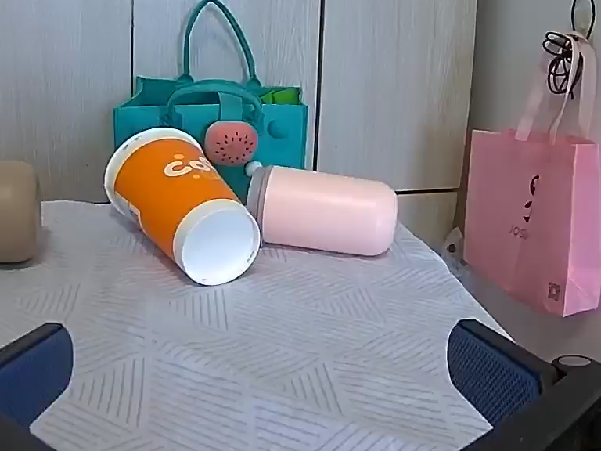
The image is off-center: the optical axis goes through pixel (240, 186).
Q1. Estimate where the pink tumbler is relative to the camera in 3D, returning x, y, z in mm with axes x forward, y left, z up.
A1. (439, -32, -8)

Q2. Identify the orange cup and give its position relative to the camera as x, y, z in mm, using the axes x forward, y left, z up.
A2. (414, 66, 10)

